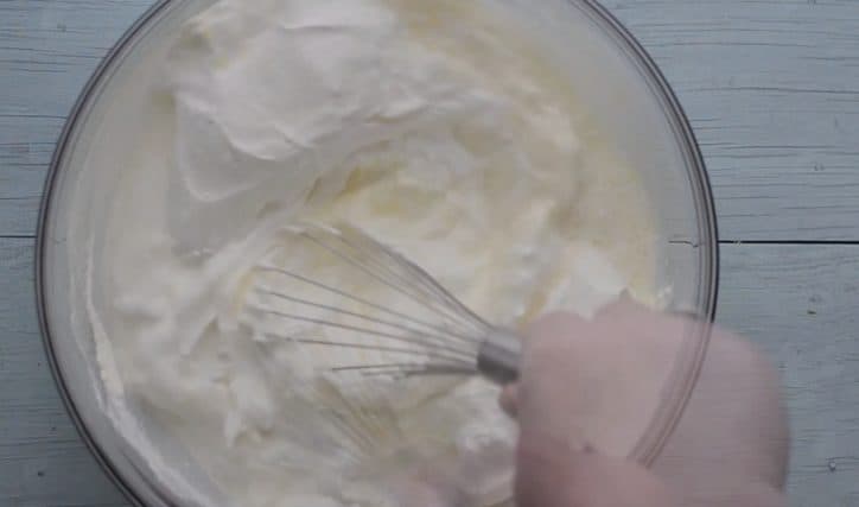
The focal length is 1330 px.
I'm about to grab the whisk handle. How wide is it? 18 mm.
